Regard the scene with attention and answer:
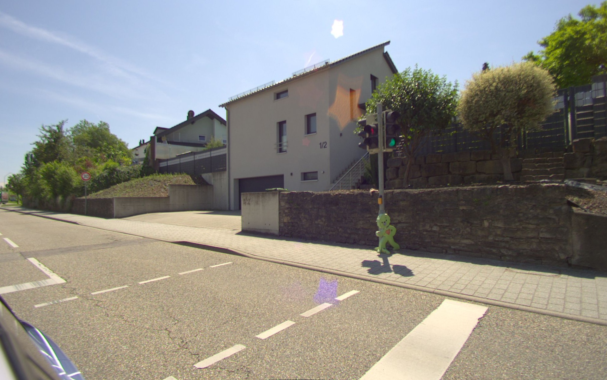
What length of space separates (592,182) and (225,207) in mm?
19602

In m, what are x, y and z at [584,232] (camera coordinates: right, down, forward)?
(4.61, 0.69, 5.10)

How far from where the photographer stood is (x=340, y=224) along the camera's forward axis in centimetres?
817

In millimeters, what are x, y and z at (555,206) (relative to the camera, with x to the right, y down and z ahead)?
(4382, 293, 5386)

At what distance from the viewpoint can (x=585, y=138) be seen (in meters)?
8.64

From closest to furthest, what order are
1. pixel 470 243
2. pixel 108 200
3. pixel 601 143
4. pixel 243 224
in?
pixel 470 243
pixel 601 143
pixel 243 224
pixel 108 200

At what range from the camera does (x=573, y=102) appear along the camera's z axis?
978 cm

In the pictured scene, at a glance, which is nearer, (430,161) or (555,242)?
(555,242)

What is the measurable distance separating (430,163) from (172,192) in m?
16.8

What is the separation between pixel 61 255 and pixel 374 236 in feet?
26.2

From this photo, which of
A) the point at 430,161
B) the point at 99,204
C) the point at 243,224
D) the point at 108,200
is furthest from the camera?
the point at 99,204

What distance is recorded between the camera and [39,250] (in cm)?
898

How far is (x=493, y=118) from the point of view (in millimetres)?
7999

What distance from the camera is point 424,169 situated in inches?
464

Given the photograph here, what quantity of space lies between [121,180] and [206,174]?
958cm

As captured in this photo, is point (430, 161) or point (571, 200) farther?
point (430, 161)

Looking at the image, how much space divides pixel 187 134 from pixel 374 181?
116 feet

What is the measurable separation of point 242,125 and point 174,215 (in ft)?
23.6

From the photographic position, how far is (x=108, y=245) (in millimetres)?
9549

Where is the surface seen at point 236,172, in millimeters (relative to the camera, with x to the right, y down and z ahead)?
(-4285, -1078, 21585)

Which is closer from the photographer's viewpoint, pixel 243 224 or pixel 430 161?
pixel 430 161

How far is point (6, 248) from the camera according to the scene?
9.48 meters

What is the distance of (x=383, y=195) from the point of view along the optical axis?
23.1 feet
